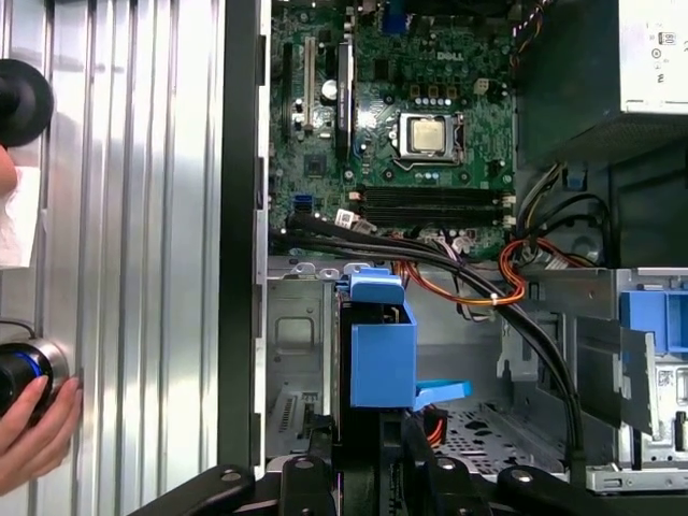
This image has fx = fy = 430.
[INFO] the surface at [512, 85] depth from viewpoint (millimeters): 423
[INFO] sensor-to-surface at [153, 263] distance (millimeters): 414
[INFO] lens-to-surface at [181, 145] distance (millimeters): 417
[INFO] camera depth of the surface at [585, 406] (millimeters): 306
[INFO] camera-to-surface at [44, 191] distance (millimeters): 408
[INFO] relative depth the surface at [19, 170] wrt the surface at [230, 403] (millimeters): 159
